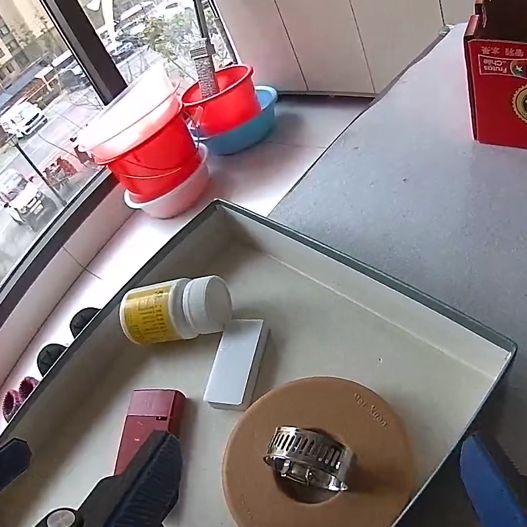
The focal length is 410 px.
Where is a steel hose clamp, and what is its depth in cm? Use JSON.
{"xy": [307, 457], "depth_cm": 14.5}
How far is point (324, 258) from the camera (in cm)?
21.3
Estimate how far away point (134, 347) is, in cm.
25.1
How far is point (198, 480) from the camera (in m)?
0.192
